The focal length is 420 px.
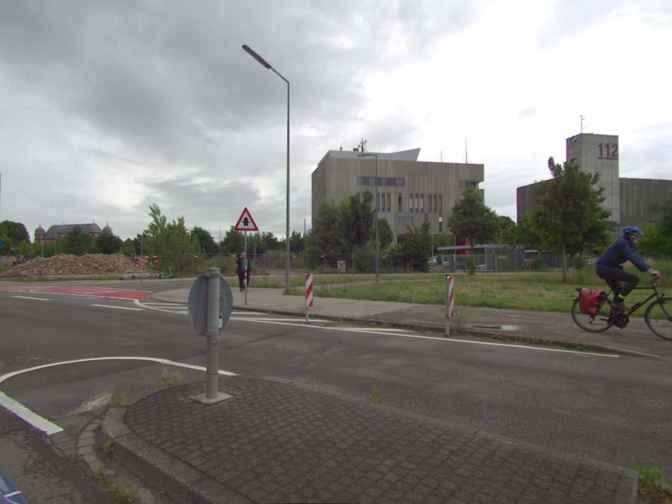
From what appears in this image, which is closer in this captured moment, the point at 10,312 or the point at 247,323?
the point at 247,323

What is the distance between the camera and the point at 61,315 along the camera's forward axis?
13.2 m

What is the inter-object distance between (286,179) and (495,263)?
132 feet

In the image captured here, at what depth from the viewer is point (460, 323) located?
10048 millimetres

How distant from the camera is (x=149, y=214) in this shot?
117 feet

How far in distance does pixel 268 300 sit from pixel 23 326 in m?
9.13

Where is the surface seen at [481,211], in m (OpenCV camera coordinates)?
(11.74, -3.23, 34.86)

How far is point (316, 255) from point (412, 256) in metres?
10.7

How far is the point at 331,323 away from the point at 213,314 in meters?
4.76

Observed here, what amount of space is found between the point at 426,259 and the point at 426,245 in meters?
1.45

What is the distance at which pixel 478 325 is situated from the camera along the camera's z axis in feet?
26.7

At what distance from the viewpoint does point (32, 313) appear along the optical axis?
1358 centimetres

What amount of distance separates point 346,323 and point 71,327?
22.7 ft

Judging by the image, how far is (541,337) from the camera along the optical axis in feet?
27.2

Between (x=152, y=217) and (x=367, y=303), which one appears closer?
(x=367, y=303)

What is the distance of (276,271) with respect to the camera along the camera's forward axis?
70617 millimetres

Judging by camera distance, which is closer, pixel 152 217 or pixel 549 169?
pixel 549 169

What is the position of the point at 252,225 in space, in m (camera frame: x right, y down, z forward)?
(-2.63, -0.82, 12.97)

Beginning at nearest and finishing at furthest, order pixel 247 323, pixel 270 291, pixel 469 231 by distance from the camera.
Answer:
pixel 247 323, pixel 270 291, pixel 469 231

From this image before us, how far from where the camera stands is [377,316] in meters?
11.8

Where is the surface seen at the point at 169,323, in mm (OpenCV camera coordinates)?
(-4570, 1916, 11265)

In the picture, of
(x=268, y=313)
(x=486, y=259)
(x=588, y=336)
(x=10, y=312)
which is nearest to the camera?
(x=588, y=336)

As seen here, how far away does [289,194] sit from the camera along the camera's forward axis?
16.7m
